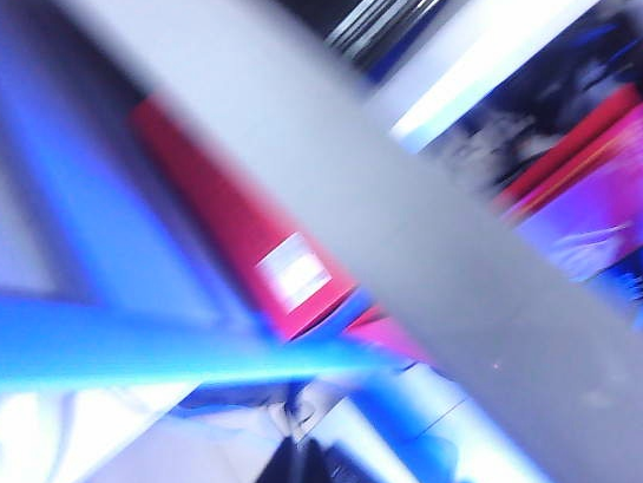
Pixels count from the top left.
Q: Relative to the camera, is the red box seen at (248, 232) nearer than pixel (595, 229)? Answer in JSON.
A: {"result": true}
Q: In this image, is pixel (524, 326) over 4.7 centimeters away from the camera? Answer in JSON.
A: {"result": true}
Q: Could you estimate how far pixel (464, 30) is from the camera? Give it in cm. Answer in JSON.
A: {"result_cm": 38.3}
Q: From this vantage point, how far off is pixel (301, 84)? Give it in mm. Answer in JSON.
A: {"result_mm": 127}
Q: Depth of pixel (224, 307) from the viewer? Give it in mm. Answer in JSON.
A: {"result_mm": 496}
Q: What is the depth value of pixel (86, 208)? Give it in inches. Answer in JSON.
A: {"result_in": 16.9}
